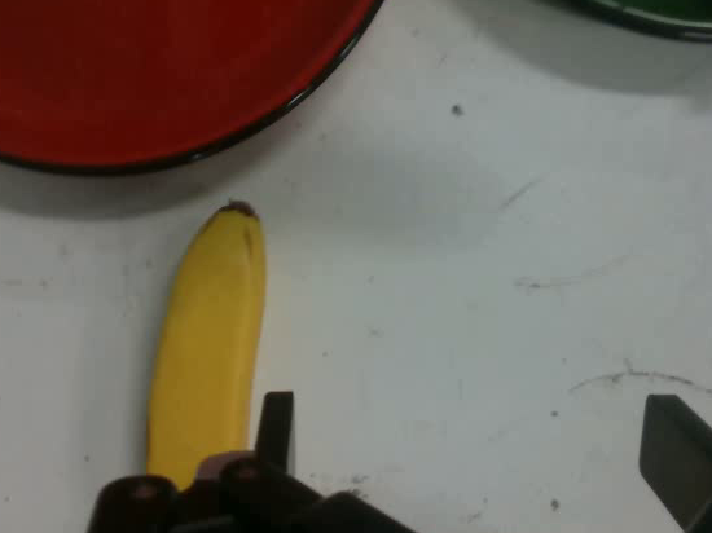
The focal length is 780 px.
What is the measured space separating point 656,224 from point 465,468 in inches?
4.83

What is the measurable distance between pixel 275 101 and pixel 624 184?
0.141 m

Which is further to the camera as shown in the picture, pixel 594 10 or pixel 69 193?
pixel 69 193

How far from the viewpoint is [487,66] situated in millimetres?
317

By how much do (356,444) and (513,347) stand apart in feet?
0.242

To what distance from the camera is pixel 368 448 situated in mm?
315

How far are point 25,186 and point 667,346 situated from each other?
0.266m

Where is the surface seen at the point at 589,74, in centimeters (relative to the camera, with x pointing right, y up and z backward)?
(9.2, 7.6, -31.6)

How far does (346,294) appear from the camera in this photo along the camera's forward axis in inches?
12.48

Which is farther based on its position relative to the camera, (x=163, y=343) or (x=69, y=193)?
(x=69, y=193)

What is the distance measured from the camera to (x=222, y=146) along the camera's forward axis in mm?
295

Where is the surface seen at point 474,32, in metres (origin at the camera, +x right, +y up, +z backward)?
(0.047, 0.094, -0.318)

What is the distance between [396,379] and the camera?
0.315 meters

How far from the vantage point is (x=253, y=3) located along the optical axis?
317 millimetres

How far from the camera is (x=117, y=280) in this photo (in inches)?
12.60

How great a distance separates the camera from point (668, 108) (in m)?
0.315

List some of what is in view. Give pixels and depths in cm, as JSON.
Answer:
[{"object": "red plate", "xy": [140, 56], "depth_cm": 31.7}, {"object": "banana", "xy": [206, 340], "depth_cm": 28.6}]
